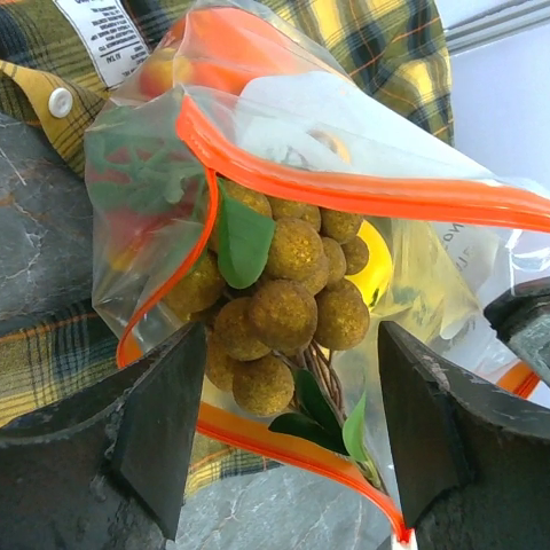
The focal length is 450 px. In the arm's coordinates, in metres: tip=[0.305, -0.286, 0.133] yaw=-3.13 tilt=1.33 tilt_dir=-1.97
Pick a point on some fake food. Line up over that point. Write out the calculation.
Fake food: at (283, 304)
Spot straight below the gripper: (289, 331)
Error right in the picture ~ -0.016 m
Error up in the picture ~ 0.006 m
Picture right, in the arm's axes = (cos(yaw), sin(yaw)) = (cos(-3.13), sin(-3.13)) = (-1.000, -0.012)
Picture up, in the arm's axes = (-sin(yaw), cos(yaw)) = (0.012, -1.000)
Move = error right * picture right + error up * picture up = -0.016 * (-1.000, -0.012) + 0.006 * (0.012, -1.000) = (0.016, -0.006) m
Goal = tip + move = (0.305, -0.286) + (0.016, -0.006) = (0.321, -0.292) m
Distance to move = sqrt(0.016**2 + (-0.006)**2) = 0.017 m
Lined up to begin with (within 0.02 m)? 0.017 < 0.02, so yes
